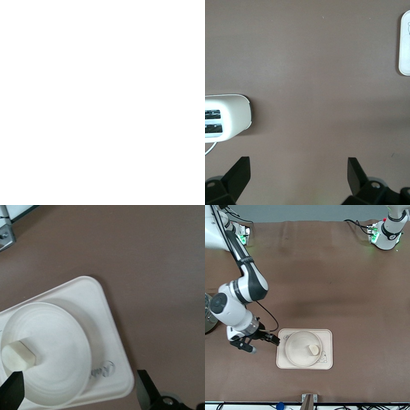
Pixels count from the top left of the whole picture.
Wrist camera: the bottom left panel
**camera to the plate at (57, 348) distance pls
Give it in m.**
About 0.365 m

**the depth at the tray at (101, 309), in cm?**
About 33.5 cm

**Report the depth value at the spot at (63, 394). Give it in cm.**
About 36.7 cm

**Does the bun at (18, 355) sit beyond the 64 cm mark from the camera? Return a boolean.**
False

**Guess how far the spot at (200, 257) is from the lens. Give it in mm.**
About 287 mm

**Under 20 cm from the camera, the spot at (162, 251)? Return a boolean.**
False

